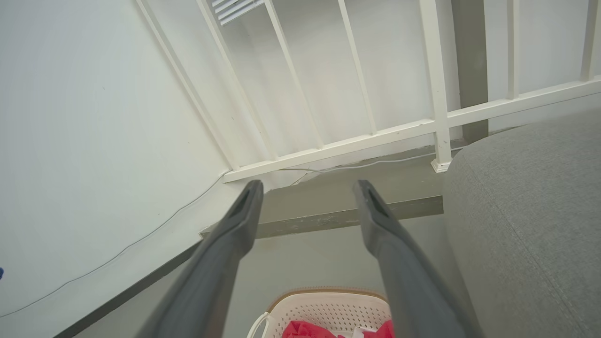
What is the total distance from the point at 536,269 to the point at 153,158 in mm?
1037

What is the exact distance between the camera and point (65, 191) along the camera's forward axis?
750mm

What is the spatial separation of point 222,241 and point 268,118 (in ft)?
3.407

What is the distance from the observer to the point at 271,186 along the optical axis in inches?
44.68

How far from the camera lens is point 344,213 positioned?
0.797m

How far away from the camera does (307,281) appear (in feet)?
2.248

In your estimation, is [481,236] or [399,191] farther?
[399,191]

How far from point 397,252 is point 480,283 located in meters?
0.372

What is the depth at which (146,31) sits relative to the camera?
2.509ft

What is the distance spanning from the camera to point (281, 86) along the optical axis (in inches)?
39.37

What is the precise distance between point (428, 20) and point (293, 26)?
1.627 ft

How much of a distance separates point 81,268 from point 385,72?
54.71 inches

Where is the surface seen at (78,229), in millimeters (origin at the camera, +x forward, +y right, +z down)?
(792, -797, 217)

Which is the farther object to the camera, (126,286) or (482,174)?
(126,286)

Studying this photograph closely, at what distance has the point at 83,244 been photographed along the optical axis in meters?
0.811

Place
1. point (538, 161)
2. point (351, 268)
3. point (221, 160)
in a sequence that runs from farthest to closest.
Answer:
point (221, 160) → point (351, 268) → point (538, 161)

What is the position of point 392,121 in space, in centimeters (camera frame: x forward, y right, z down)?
(100.0, 40.4, -20.5)

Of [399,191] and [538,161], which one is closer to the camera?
[538,161]

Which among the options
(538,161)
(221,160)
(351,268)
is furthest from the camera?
(221,160)

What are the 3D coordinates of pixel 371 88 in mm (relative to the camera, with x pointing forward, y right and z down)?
(951, 295, -334)

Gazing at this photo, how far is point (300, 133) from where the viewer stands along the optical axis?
109.4 centimetres

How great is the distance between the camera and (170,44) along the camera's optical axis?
78.4 cm

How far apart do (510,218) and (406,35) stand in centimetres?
79.8
